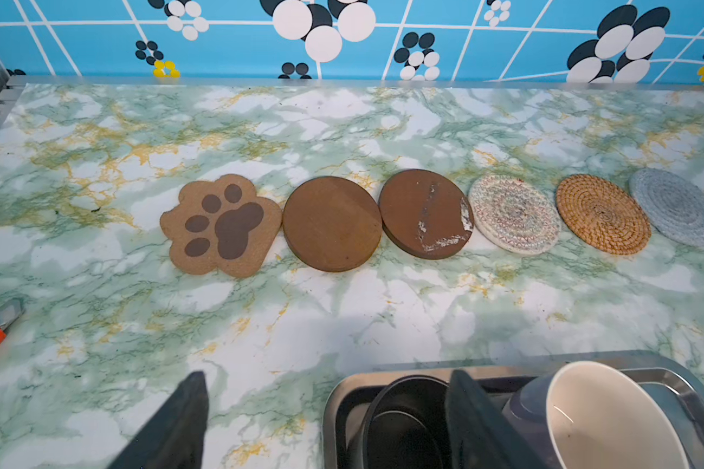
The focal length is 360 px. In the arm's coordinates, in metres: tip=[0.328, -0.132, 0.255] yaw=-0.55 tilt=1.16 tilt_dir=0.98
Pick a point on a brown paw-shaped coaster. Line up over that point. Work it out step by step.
Brown paw-shaped coaster: pixel (221, 227)
Spot straight below the gripper: (292, 467)
Offset right in the image ≈ -0.085 m
Offset up in the image ≈ 0.193 m
Image right, in the arm's axes = (cos(yaw), sin(yaw)) = (cos(-0.55), sin(-0.55)) = (0.853, -0.523)
Image up, in the arm's axes = (-sin(yaw), cos(yaw)) = (0.523, 0.853)
Move = offset right × image right + offset up × image up = -0.085 × (0.853, -0.523) + 0.193 × (0.523, 0.853) = (0.028, 0.209) m
New position = tip + move = (0.328, -0.132) + (0.028, 0.209) = (0.356, 0.077) m
Length of the move = √(0.028² + 0.209²) = 0.211 m
Lined up already (within 0.02 m)? 0.211 ≥ 0.02, so no
